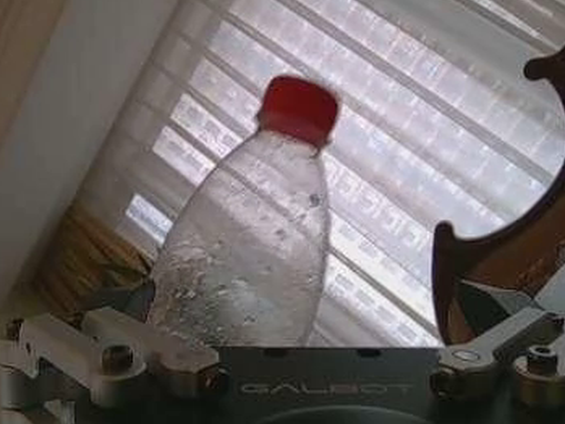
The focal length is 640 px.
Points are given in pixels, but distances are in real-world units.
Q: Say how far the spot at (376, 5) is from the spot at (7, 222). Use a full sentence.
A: A string stretched from the spot at (376, 5) to the spot at (7, 222) would measure 1.74 m.
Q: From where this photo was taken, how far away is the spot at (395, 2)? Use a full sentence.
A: In camera coordinates, the spot at (395, 2) has a depth of 2.44 m.
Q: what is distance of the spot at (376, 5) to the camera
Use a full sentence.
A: Seen from the camera, the spot at (376, 5) lies at a depth of 2.47 m.
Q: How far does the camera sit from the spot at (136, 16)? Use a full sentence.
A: Relative to the camera, the spot at (136, 16) sits at a depth of 2.41 m.
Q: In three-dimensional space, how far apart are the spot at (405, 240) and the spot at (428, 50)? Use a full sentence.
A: Taking depth into account, the spot at (405, 240) and the spot at (428, 50) are 0.77 m apart.
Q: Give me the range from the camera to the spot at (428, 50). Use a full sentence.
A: From where the picture was taken, the spot at (428, 50) is about 2.44 m away.
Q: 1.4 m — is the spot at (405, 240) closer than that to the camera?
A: no
